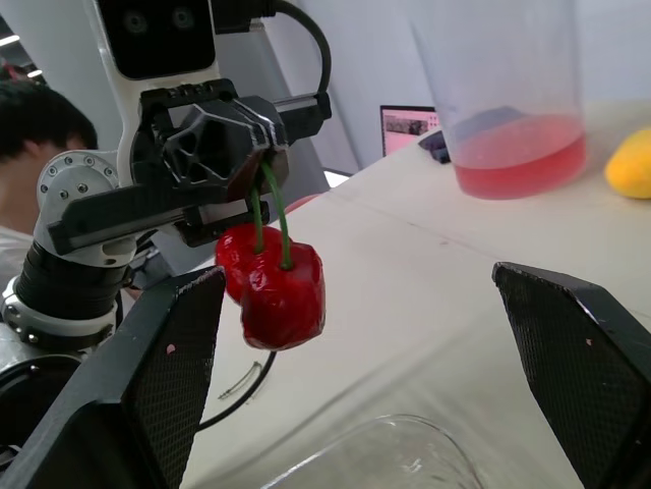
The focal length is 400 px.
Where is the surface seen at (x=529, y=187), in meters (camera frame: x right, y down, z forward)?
(0.242, -0.067, 0.476)

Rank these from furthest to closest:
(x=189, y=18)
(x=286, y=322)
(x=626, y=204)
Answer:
(x=626, y=204) → (x=189, y=18) → (x=286, y=322)

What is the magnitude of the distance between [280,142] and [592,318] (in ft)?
0.235

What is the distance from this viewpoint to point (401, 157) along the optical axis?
749 millimetres

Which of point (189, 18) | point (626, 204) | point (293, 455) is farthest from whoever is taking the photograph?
point (626, 204)

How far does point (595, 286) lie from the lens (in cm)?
7.4

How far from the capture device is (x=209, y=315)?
0.086 m

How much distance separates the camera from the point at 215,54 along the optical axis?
0.164 m

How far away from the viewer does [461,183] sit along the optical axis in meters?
0.549

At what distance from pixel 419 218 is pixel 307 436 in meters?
0.319

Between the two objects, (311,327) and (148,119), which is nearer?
(311,327)

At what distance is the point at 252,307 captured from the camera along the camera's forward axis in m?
0.102

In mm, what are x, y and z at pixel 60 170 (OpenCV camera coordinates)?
(-151, -42, 224)

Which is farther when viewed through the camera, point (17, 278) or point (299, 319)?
point (17, 278)

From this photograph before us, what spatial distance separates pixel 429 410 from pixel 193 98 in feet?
0.851

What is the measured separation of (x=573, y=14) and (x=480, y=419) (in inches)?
16.09

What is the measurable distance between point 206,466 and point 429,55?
483 mm

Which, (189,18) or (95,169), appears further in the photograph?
(95,169)

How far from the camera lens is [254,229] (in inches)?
4.51

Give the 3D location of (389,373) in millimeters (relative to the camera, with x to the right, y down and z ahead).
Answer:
(52, 110, 339)

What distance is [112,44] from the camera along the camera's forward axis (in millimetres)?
145

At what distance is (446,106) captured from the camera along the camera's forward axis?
0.487m

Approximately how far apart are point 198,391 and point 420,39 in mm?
494
